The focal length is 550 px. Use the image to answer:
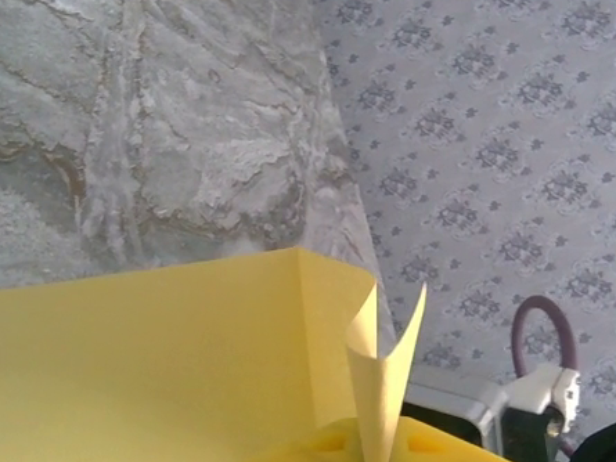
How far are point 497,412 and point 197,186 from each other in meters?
0.29

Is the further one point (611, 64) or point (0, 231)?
point (611, 64)

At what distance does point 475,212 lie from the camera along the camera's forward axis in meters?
0.65

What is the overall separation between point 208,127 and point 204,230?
0.09 metres

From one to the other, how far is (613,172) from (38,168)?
54.4cm

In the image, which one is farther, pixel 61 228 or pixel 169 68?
pixel 169 68

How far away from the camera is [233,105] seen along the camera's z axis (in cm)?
47.6

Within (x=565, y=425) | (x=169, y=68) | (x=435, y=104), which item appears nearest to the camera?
(x=565, y=425)

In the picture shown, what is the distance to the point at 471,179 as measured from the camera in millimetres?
645

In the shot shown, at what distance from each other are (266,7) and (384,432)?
562mm

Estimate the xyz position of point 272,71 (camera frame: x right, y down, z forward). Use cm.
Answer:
(-3.4, -15.8, 54.7)

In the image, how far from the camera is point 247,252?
1.456 feet

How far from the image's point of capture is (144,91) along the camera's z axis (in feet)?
1.28

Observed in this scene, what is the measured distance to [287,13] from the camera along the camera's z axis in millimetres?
605

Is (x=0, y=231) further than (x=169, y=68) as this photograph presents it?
No

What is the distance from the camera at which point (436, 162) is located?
2.182 feet

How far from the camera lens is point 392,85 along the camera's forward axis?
0.69 meters

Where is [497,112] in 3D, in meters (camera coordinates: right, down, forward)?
(0.224, -0.140, 0.624)

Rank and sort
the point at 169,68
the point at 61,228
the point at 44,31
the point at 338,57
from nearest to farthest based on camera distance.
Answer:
1. the point at 61,228
2. the point at 44,31
3. the point at 169,68
4. the point at 338,57

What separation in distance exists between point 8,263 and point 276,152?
0.918 feet

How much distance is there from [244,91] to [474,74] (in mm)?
297

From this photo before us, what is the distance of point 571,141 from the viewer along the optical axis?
0.58 m

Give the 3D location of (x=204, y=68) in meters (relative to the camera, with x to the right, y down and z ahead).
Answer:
(-0.083, -0.131, 0.454)
